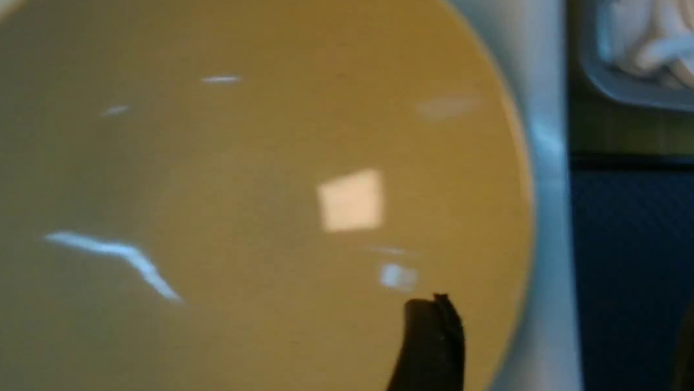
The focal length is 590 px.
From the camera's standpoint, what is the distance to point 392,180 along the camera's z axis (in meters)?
0.279

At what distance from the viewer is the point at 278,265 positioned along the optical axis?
0.912 feet

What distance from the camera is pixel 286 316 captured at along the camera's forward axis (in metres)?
0.270

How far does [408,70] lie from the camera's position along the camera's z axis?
26.4 centimetres

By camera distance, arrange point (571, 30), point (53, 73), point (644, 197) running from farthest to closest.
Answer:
1. point (644, 197)
2. point (571, 30)
3. point (53, 73)

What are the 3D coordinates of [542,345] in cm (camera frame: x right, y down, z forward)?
(8.5, 6.6, 25.7)

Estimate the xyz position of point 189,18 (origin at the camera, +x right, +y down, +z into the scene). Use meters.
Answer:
(-0.068, -0.076, 0.254)

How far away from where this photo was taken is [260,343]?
0.265 meters

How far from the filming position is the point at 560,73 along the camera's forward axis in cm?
27.3

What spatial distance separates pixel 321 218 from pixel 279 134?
0.046 meters

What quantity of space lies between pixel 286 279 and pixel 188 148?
0.254 ft

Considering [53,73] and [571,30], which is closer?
[53,73]

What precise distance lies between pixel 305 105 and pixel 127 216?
9.6cm

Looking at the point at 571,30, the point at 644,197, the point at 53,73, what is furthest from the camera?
the point at 644,197

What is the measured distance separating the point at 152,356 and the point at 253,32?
150 mm

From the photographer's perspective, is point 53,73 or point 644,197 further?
point 644,197

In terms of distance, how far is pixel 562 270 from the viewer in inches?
10.18

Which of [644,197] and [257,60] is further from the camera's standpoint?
[644,197]

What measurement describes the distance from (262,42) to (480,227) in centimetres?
12.8

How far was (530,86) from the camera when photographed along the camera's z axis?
265 mm

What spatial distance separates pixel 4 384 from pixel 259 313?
10.2cm

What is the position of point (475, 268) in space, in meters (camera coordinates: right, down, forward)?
(0.054, 0.031, 0.245)

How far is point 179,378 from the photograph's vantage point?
25.4cm
